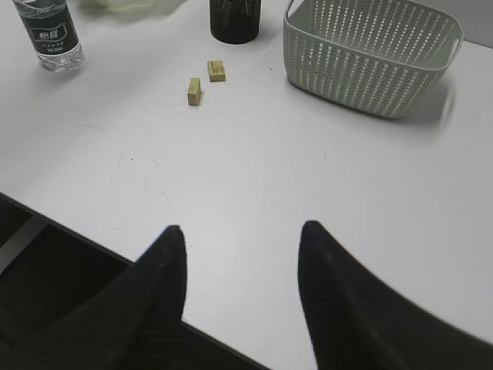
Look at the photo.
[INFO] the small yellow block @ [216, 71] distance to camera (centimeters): 52.0
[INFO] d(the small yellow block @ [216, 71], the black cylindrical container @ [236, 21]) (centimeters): 9.4
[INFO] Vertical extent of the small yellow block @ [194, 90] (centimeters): 2.0
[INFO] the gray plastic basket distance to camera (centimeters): 42.0
